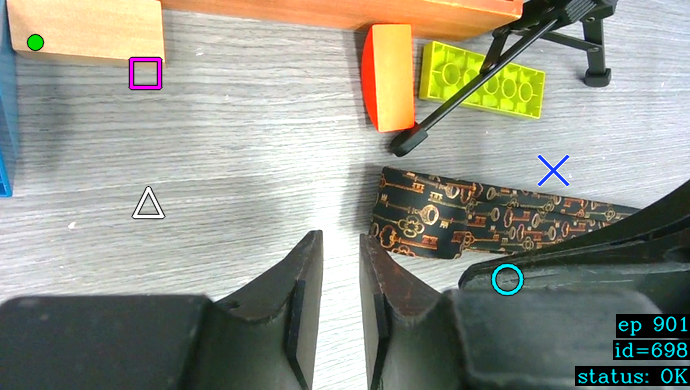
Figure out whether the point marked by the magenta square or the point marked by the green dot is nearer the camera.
point marked by the green dot
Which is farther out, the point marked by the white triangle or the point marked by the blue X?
point marked by the blue X
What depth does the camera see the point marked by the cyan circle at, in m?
0.153
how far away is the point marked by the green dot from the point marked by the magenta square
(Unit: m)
0.037
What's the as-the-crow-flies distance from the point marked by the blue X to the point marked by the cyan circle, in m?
0.162
